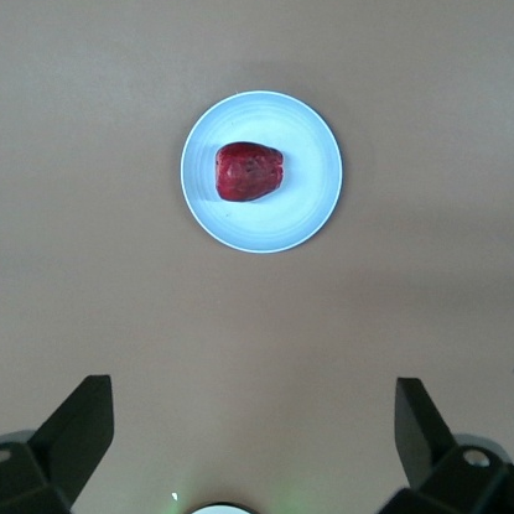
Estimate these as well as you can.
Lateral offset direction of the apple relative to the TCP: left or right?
left
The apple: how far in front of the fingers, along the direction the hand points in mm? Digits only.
394
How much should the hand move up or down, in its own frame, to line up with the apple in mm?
90 up
